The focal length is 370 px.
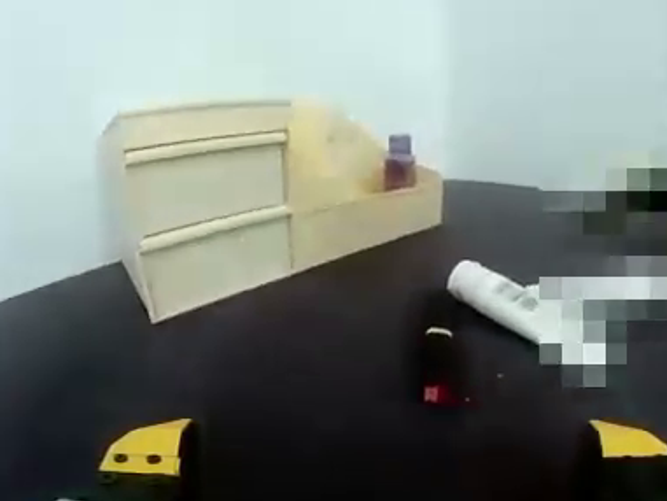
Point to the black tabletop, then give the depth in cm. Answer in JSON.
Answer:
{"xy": [252, 421], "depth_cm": 15.3}

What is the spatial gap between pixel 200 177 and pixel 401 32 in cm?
59.5

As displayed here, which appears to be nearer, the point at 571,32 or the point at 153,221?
the point at 153,221

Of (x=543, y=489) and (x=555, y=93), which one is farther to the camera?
(x=555, y=93)

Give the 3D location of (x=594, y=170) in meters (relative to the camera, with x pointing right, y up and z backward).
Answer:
(0.504, 0.164, -0.584)

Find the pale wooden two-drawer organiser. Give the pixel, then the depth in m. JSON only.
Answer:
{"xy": [209, 202], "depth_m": 0.259}

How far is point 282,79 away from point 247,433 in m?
0.49

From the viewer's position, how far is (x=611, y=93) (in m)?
0.51

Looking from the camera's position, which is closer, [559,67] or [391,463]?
[391,463]

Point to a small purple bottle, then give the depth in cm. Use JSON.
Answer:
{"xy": [398, 163], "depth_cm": 41.5}

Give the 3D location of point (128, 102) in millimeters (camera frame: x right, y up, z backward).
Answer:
(-248, 174, -368)

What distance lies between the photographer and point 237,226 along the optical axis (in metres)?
0.28

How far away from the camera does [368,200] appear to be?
14.06 inches

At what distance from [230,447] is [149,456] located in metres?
0.06

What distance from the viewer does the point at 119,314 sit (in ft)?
0.86

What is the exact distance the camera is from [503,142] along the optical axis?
721 mm

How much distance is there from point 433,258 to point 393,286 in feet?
0.24

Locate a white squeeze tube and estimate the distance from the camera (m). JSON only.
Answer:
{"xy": [494, 302], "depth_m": 0.206}

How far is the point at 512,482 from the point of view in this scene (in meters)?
0.10

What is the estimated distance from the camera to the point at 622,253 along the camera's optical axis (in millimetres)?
313

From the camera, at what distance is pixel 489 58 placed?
2.234ft
